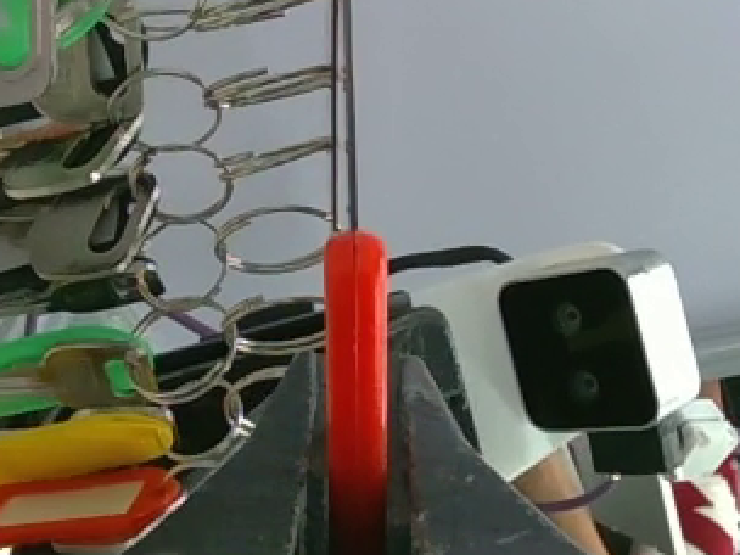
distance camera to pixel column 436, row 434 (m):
0.104
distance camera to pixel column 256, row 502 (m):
0.087
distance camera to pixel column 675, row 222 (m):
0.801
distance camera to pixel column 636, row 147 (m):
0.766
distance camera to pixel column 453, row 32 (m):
0.720
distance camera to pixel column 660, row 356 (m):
0.267
